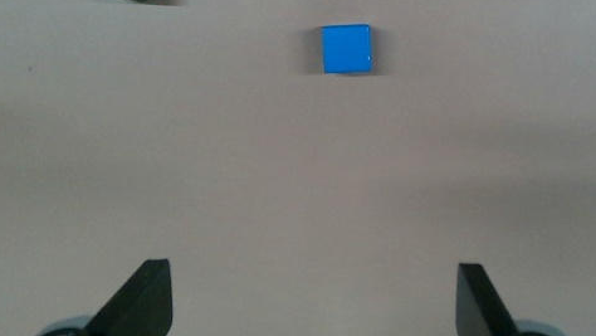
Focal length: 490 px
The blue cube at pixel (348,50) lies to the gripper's right.
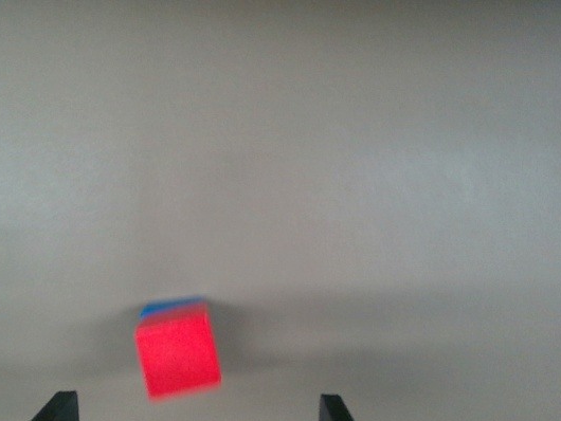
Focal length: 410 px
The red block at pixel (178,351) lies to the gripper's left.
